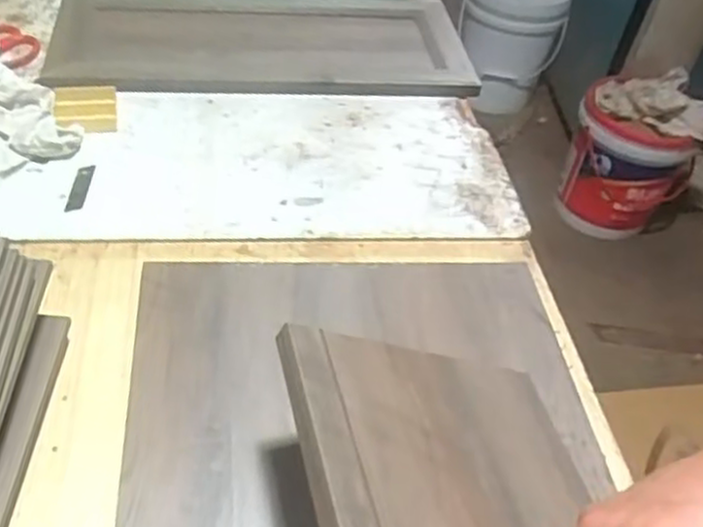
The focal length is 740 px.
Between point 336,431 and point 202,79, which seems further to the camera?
point 202,79

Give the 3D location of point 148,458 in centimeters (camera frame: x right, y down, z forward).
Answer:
(-15.2, 14.6, 54.7)

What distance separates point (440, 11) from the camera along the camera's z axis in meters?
1.125

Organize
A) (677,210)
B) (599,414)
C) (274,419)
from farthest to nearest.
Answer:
1. (677,210)
2. (599,414)
3. (274,419)

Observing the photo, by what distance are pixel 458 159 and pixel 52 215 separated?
45.3 cm

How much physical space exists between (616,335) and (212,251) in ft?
4.639

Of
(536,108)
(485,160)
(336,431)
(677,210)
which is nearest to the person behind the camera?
(336,431)

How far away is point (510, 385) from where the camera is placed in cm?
60.1

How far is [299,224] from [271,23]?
41.7 cm

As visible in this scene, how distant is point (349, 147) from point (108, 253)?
313mm

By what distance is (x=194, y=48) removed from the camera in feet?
3.175

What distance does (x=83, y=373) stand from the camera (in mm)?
600

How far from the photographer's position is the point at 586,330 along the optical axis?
1.875 meters

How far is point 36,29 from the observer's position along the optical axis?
985 mm

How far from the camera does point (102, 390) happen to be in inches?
23.16

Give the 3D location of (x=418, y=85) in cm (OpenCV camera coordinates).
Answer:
(8.5, -23.0, 96.9)

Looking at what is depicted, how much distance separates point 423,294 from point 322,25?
53.0cm

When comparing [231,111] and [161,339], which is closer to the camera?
[161,339]

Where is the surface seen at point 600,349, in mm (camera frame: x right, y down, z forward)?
(598, 208, 1840)

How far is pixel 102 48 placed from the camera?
0.933m

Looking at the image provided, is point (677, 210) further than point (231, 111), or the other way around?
point (677, 210)

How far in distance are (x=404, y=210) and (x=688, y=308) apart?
1451mm

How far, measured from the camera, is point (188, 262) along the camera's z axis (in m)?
0.699
